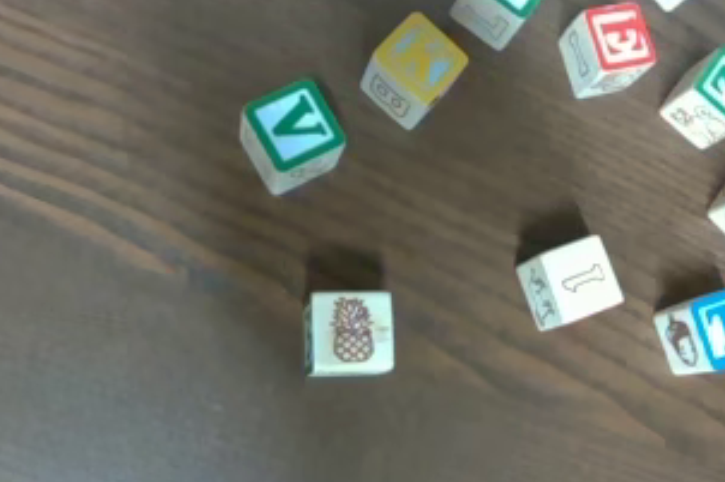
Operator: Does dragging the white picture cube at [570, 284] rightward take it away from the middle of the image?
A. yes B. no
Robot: A.
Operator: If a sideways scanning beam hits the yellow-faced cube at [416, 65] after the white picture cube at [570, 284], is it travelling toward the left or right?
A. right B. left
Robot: B.
